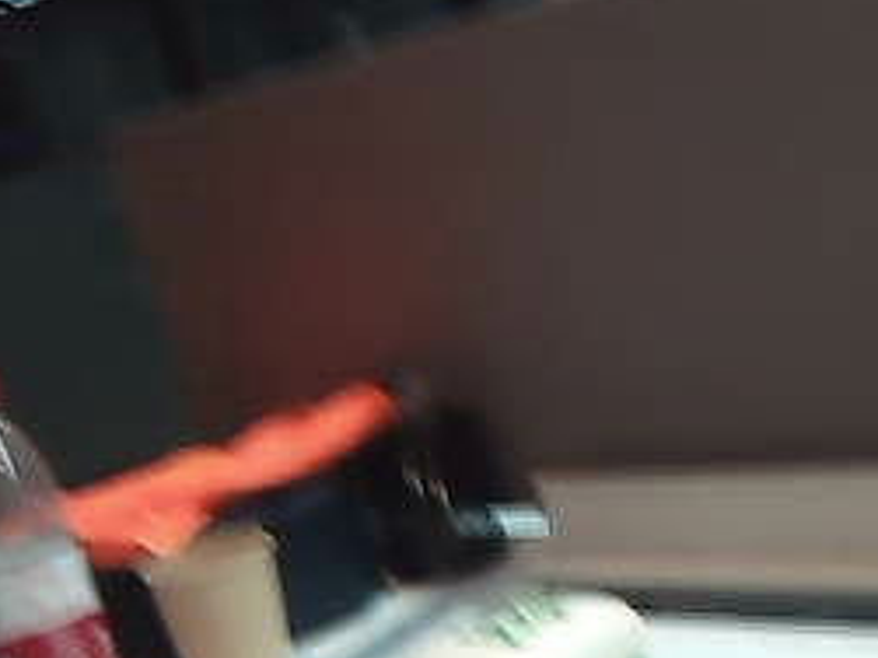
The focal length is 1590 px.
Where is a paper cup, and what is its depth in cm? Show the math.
Pixel: (218, 596)
Edge pixels: (168, 631), (286, 611)
Apparent size = sqrt((286 - 168)^2 + (631 - 611)^2) = 120 px
Real size ≈ 6.5 cm
Distance from the camera = focal length * real size / apparent size = 1590 * 6.5 / 120 = 86.1 cm
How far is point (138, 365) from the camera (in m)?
3.474
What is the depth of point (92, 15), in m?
3.418
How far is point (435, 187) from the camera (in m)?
1.035
